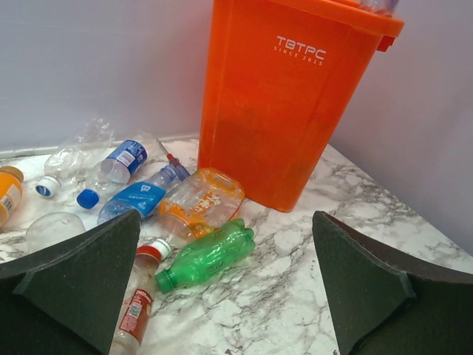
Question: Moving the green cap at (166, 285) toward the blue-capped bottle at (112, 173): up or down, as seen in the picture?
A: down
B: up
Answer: B

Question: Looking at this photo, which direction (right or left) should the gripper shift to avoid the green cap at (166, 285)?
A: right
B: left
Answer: A

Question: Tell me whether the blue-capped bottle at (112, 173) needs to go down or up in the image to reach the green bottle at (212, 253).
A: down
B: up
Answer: A

